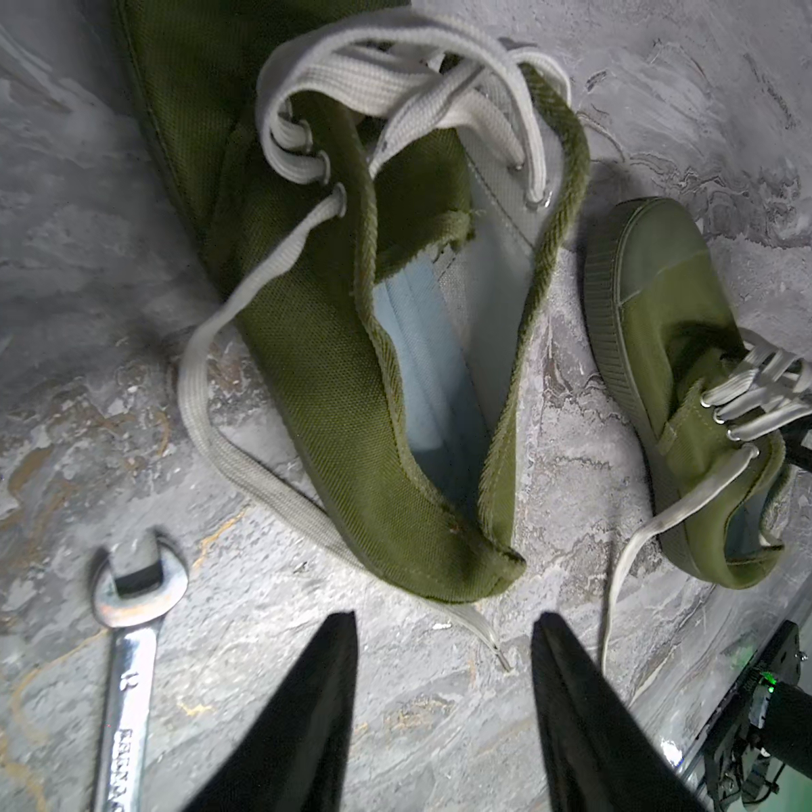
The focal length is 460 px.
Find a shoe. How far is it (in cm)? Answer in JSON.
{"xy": [708, 393], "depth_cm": 28.3}
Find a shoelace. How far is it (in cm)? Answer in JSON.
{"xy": [392, 86], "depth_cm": 11.4}
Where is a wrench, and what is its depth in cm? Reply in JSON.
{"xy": [130, 613], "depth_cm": 14.6}
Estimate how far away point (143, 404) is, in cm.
15.1
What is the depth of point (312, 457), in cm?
14.8
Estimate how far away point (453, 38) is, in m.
0.092
